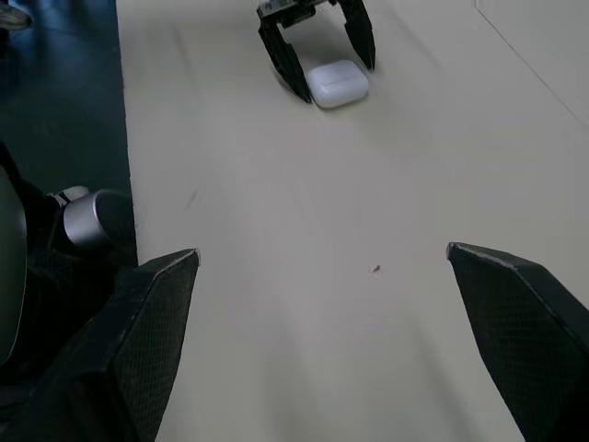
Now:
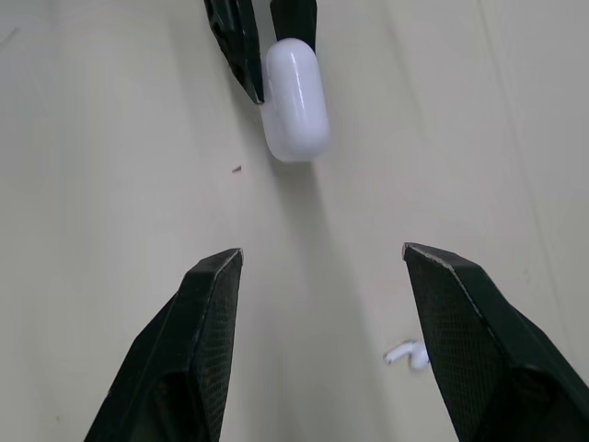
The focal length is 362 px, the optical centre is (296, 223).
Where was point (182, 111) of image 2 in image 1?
[310, 217]
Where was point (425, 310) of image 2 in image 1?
on the gripper
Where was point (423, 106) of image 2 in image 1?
[517, 169]
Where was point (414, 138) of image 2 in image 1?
[518, 198]
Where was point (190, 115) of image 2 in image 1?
[317, 218]
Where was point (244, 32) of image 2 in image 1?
moved
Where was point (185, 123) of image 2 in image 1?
[314, 226]
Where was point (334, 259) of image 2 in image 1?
hidden
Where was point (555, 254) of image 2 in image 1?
out of view
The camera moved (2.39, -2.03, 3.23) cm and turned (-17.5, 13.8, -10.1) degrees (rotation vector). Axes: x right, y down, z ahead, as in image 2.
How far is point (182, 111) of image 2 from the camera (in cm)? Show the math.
Same point in image 1: (310, 217)
Lens distortion: small
Without the rotation = (310, 217) rotated by (17.5, -13.8, 10.1) degrees = (231, 96)
Shift in x = 231 − 182 = 49 px
Pixels from centre = 231 − 296 = -65 px
Depth = (focal length × move right − pixels from centre × move ahead) / shift = (362 × 2.39 − (-65) × 3.23) / 49 = (865.18 − (-209.95)) / 49 = 1075.13 / 49 = 21.9 cm
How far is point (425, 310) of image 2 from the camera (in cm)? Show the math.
Same point in image 1: it moves with the camera, so can't triangulate
Estimated depth ≈ 8.9 cm
